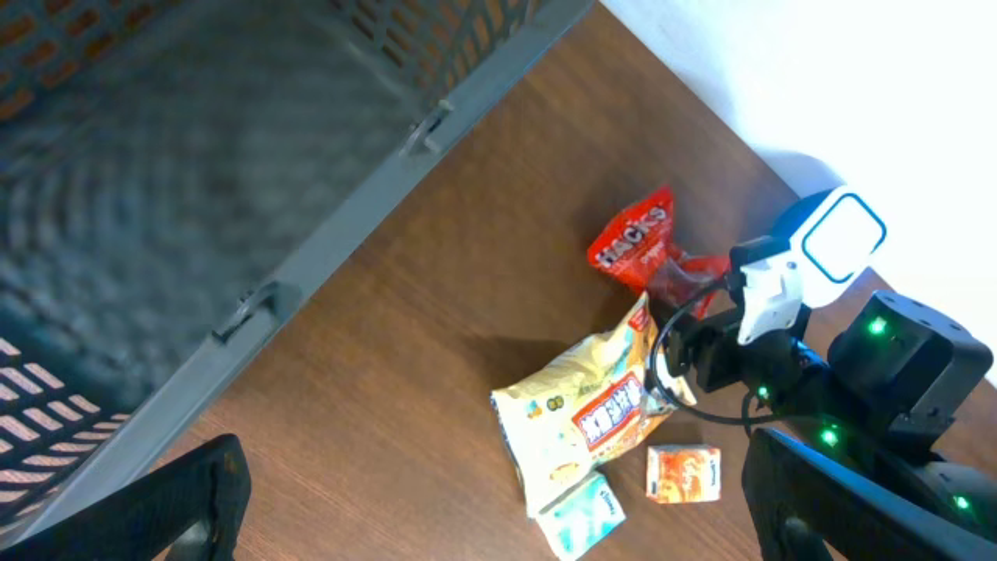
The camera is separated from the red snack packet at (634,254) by 51.1 centimetres.
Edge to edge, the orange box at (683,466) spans 5.7 centimetres.
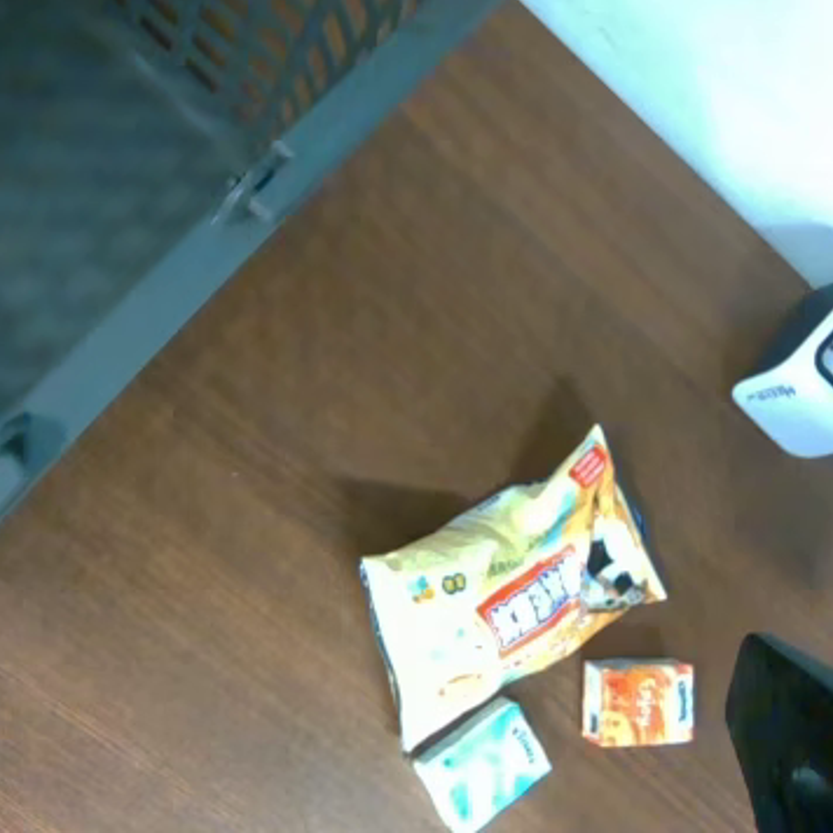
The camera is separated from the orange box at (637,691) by 52.4 centimetres.
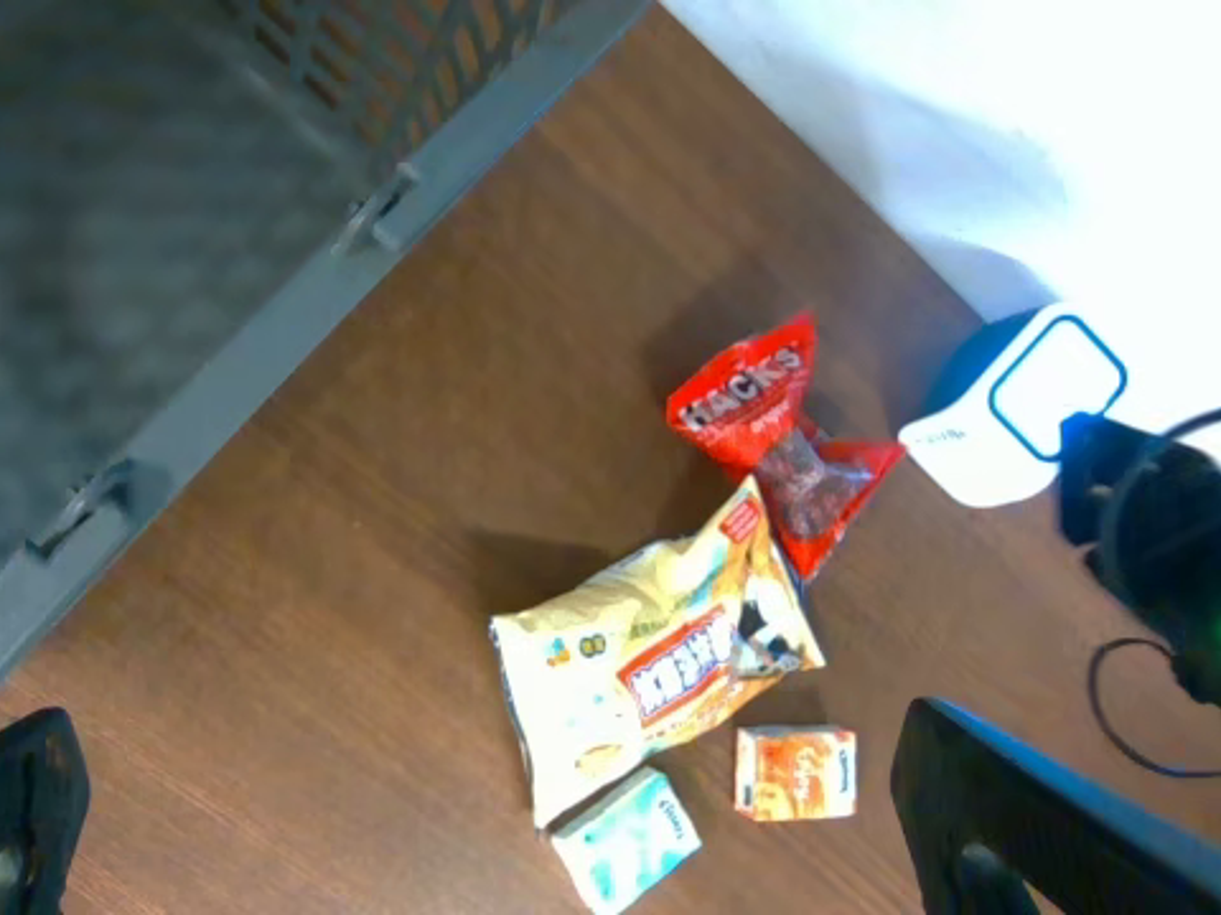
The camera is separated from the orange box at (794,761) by 52.4 centimetres.
